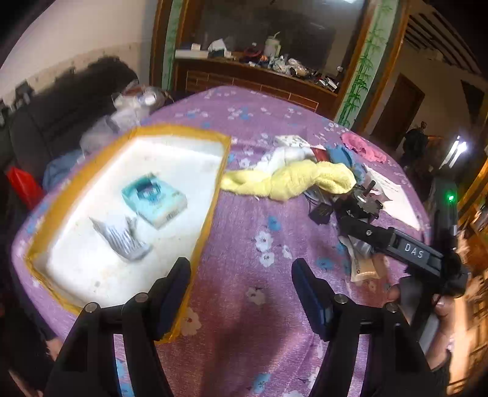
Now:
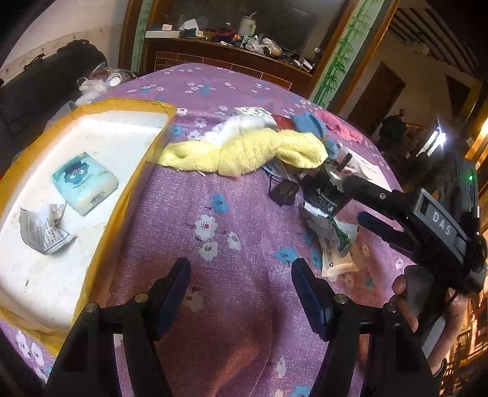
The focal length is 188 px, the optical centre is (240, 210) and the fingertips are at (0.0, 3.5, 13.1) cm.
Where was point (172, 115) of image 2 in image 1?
[227, 145]
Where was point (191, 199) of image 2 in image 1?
[250, 219]
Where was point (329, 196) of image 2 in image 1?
[357, 216]
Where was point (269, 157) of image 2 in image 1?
[310, 185]
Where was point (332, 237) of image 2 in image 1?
[360, 250]
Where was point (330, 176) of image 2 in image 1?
[357, 199]
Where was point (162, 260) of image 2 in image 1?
[232, 265]
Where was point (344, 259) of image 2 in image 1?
[368, 268]
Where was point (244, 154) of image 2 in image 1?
[291, 183]
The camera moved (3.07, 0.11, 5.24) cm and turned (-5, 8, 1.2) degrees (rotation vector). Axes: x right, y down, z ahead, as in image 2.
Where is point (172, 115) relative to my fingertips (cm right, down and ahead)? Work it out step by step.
Match in image 1: (227, 145)
Lens distortion: too large to triangulate
Estimated depth ≈ 21.1 cm
Right of the camera ≈ -9.0 cm
Down from the camera ≈ -12.4 cm
From the fingertips = (right, down, depth) − fingertips = (-9.0, -12.4, 21.1) − (0.0, 3.5, 13.1) = (-9.0, -15.9, 8.0) cm
Would the fingertips close on that exact spot? no
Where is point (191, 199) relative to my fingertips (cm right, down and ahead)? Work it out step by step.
Match in image 1: (250, 219)
Lens distortion: small
With the camera's turn undone = (250, 219) rotated by (5, -8, -1.2) degrees = (224, 203)
Disparity in x = 224 − 191 = 33 px
Pixels from centre = 224 − 240 = -16 px
Depth = (focal length × move right − pixels from centre × move ahead) ÷ disparity = (188 × 3.07 − (-16) × 5.24) ÷ 33 = (577.16 − (-83.84)) ÷ 33 = 661 ÷ 33 = 20.0 cm
Right of the camera ≈ -5.4 cm
Down from the camera ≈ -1.2 cm
From the fingertips = (right, down, depth) − fingertips = (-5.4, -1.2, 20.0) − (0.0, 3.5, 13.1) = (-5.4, -4.7, 6.9) cm
Would the fingertips close on that exact spot? no
